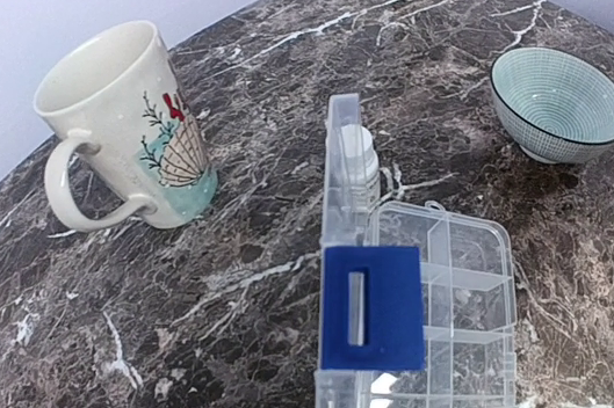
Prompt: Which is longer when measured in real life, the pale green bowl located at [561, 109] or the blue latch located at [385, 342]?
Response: the pale green bowl

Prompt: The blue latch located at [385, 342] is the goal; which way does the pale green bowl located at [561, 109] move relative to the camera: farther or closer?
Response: closer

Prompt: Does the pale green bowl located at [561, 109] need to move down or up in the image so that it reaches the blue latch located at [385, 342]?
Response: down

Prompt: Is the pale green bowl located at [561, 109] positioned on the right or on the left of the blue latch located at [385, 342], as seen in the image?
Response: right

